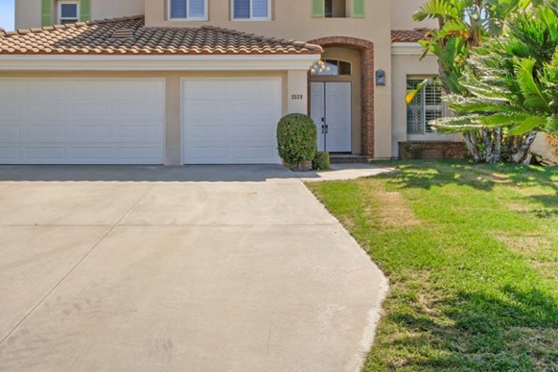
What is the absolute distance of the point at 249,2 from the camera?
1589 centimetres

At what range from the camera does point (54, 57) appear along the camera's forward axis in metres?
12.4

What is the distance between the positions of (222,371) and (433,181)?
316 inches

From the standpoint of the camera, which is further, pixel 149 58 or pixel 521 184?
pixel 149 58

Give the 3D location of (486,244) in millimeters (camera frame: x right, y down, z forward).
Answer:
(2447, 678, 6096)

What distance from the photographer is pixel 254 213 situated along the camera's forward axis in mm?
7869

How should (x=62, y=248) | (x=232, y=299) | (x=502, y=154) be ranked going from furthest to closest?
(x=502, y=154) > (x=62, y=248) > (x=232, y=299)

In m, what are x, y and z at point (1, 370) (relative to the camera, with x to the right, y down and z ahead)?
(-1.92, 1.27, 3.34)

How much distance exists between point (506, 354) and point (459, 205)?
4856 mm

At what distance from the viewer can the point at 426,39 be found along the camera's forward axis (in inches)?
592

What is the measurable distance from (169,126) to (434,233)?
8.86m

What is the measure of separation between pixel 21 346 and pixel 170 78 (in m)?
10.6

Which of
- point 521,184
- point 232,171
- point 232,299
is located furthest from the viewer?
point 232,171

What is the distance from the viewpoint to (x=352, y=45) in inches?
637

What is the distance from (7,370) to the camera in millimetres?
3344

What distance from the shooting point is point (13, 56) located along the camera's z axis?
12.2 m

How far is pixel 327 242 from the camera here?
637 cm

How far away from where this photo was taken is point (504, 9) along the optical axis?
12023mm

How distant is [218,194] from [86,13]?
465 inches

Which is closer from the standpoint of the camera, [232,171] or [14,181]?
[14,181]

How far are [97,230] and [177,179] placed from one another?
4.30m

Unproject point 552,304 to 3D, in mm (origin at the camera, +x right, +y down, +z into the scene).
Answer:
(2310, 987, 4453)

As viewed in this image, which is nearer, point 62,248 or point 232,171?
point 62,248
